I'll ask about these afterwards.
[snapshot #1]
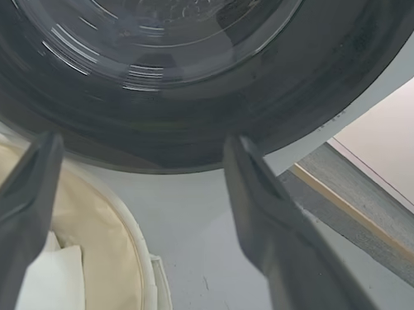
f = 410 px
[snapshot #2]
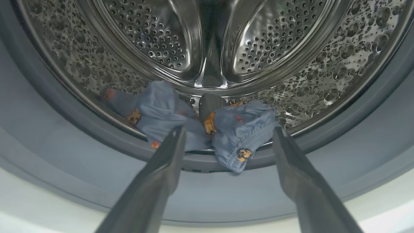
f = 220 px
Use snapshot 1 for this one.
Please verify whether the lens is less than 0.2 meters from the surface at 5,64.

no

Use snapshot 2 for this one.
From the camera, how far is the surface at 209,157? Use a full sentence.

The distance between the lens and the surface at 209,157 is 0.262 meters.

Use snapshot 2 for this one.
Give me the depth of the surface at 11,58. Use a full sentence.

In camera coordinates, the surface at 11,58 has a depth of 0.183 meters.

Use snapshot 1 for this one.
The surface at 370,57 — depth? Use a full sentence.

The distance between the lens and the surface at 370,57 is 0.397 meters.

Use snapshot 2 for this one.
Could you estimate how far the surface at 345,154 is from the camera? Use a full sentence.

The range from the camera to the surface at 345,154 is 0.178 meters.

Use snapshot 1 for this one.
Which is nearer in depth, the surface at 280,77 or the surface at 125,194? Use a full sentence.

The nearer to the camera, of the surface at 280,77 and the surface at 125,194, is the surface at 280,77.

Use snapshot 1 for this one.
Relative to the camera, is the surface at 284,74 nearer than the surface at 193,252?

yes

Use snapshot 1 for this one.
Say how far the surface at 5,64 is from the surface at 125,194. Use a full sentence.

The actual distance between the surface at 5,64 and the surface at 125,194 is close to 0.249 meters.

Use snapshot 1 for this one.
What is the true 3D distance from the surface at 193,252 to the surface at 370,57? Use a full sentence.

A string stretched from the surface at 193,252 to the surface at 370,57 would measure 0.639 meters.

